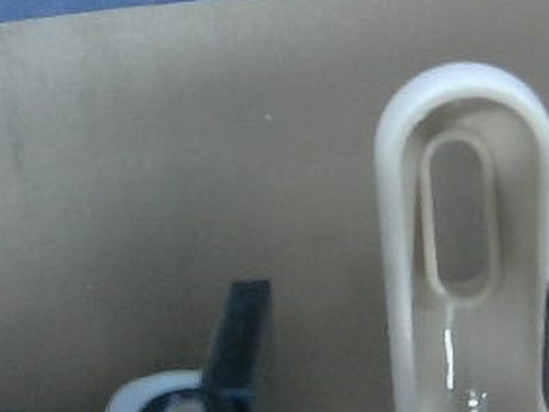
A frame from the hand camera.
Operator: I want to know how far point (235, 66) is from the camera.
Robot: From the lens, point (235, 66) is about 9.5 inches away.
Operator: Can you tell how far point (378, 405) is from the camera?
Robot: Seen from the camera, point (378, 405) lies at a depth of 9.9 inches.
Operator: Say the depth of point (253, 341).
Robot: Point (253, 341) appears at a camera distance of 5.0 inches.
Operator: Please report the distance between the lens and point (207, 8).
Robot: From the viewpoint of this photo, point (207, 8) is 9.5 inches away.
